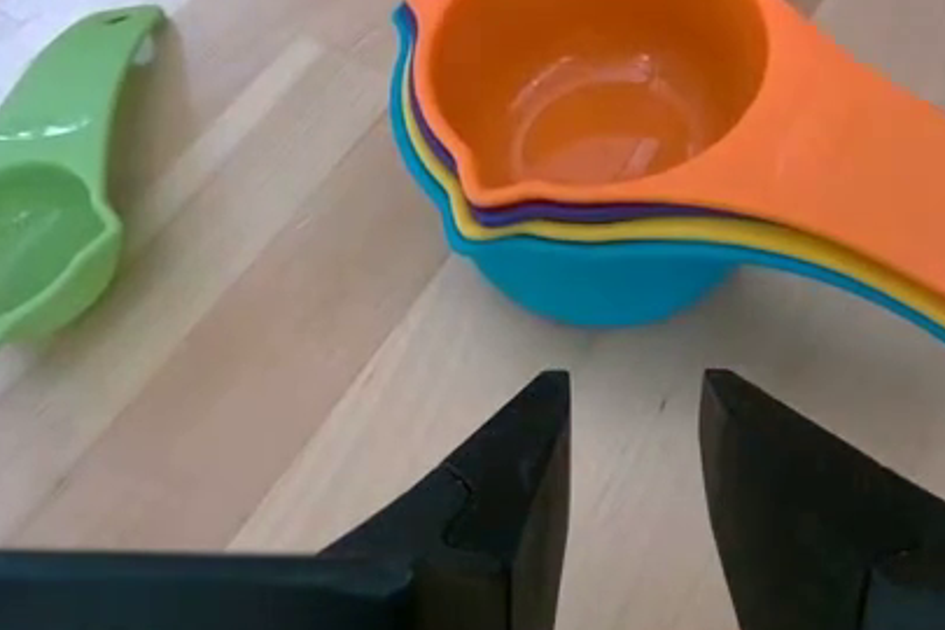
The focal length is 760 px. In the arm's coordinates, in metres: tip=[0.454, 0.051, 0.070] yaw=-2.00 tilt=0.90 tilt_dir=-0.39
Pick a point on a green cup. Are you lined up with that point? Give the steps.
Green cup: pixel (19, 222)
Going straight down, the gripper lands at: (626, 514)
Offset right in the image ~ -0.164 m
Offset up in the image ~ 0.079 m
Image right, in the arm's axes = (cos(yaw), sin(yaw)) = (cos(-2.00), sin(-2.00)) = (-0.416, -0.909)
Image up, in the arm's axes = (-sin(yaw), cos(yaw)) = (0.909, -0.416)
Move = offset right * image right + offset up * image up = -0.164 * (-0.416, -0.909) + 0.079 * (0.909, -0.416) = (0.140, 0.116) m
New position = tip + move = (0.454, 0.051) + (0.140, 0.116) = (0.594, 0.167) m
Distance to move = sqrt(0.140**2 + 0.116**2) = 0.182 m
Lined up (within 0.02 m)? 0.182 >= 0.02, so no
